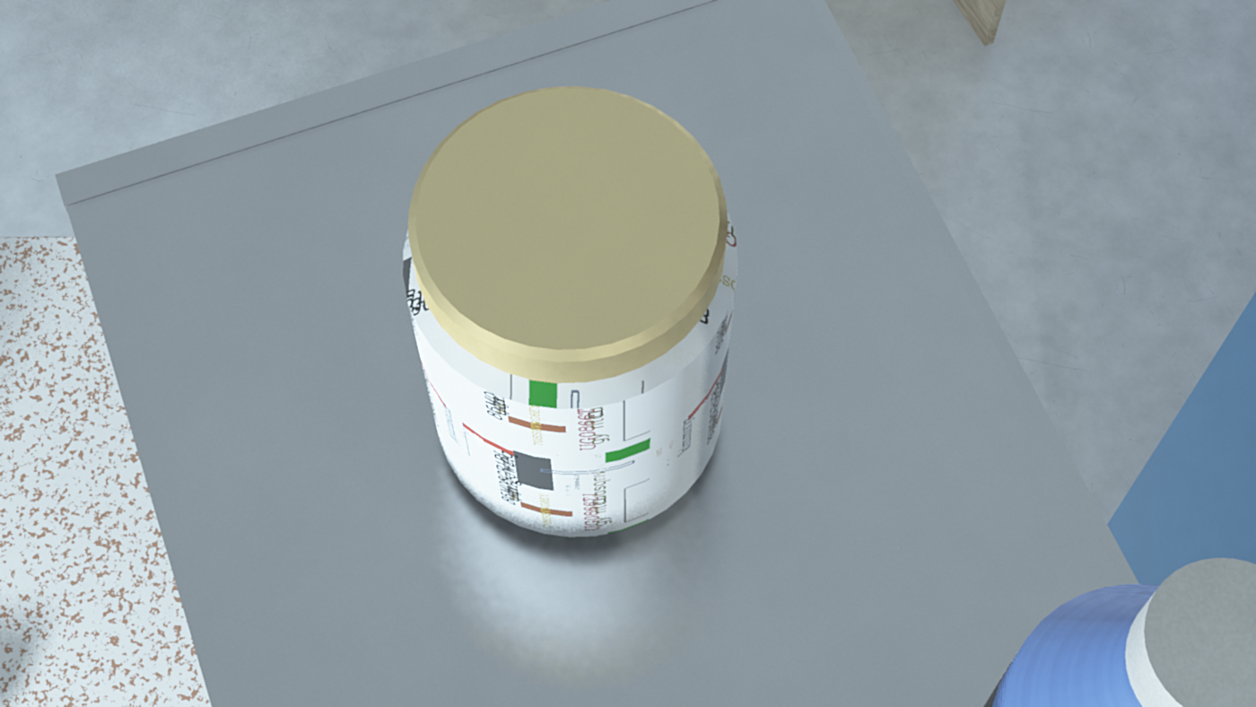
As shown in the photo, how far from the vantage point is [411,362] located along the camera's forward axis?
0.525 metres

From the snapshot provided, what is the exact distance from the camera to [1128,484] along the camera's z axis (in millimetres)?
2149

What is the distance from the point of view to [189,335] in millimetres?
529

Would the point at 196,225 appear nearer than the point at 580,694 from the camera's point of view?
No

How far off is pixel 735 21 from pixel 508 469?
0.620 ft

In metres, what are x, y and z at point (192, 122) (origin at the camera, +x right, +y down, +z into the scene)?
(-0.566, -0.300, 2.378)

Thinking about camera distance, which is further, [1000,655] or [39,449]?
[39,449]

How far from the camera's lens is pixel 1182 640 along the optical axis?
30.7 cm

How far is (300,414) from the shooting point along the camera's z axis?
51.7 centimetres

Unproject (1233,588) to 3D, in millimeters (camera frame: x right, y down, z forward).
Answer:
(103, 40, 312)

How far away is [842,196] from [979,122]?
1885mm

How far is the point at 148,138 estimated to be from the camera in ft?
7.767

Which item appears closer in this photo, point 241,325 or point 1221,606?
point 1221,606

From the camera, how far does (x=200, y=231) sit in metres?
0.544

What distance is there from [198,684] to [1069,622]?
0.928 meters

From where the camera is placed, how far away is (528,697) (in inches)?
18.92

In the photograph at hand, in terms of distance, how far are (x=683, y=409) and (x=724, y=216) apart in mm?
52

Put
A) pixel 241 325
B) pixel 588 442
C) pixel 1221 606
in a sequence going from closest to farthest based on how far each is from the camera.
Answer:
1. pixel 1221 606
2. pixel 588 442
3. pixel 241 325

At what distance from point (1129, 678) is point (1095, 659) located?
17 mm

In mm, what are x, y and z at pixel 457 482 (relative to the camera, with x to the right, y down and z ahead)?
(-47, 36, 508)

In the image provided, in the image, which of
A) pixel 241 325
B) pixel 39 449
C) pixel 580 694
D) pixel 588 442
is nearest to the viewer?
pixel 588 442

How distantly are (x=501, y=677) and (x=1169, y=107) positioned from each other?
2.081m

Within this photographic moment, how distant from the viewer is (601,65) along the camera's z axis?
0.570 metres
